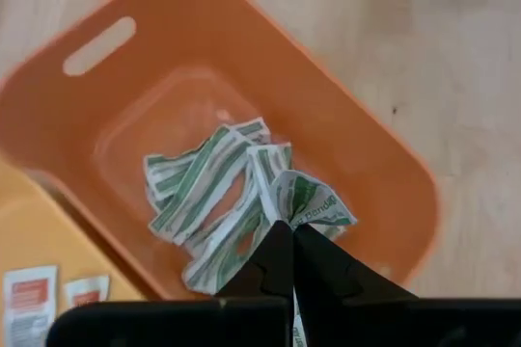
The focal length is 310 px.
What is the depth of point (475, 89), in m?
0.246
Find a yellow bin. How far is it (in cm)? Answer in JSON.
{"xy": [13, 231], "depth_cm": 19.8}
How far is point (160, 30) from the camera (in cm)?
19.3
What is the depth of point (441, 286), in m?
0.214
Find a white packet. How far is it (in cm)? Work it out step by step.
Location: (30, 302)
Edge pixels: (4, 306), (55, 306)
Size in the image = 55 − 4 = 51 px
Physical size ≈ 3.2 cm
Distance = focal length × physical size ÷ size in the image = 310 × 3.2 ÷ 51 = 19.5 cm
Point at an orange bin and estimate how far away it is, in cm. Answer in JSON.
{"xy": [208, 68], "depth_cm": 22.9}
